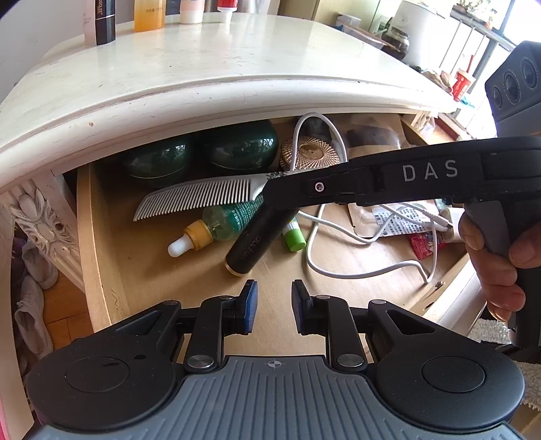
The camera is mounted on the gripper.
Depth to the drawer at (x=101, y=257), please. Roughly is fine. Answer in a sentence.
Along the camera's viewing axis, the drawer at (x=101, y=257) is 0.13 meters out.

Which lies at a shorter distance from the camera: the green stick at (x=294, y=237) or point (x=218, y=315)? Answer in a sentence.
From the camera's viewpoint, the closer of the green stick at (x=294, y=237) and point (x=218, y=315) is point (x=218, y=315).

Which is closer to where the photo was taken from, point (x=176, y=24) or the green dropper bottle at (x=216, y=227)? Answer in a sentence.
Between point (x=176, y=24) and the green dropper bottle at (x=216, y=227), the one closer to the camera is the green dropper bottle at (x=216, y=227).

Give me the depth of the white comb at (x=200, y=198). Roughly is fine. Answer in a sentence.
The white comb at (x=200, y=198) has a depth from the camera of 0.19 meters.

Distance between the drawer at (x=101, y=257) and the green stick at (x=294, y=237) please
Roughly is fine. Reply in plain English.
Straight-line distance, the drawer at (x=101, y=257) to the green stick at (x=294, y=237): 0.15 meters.

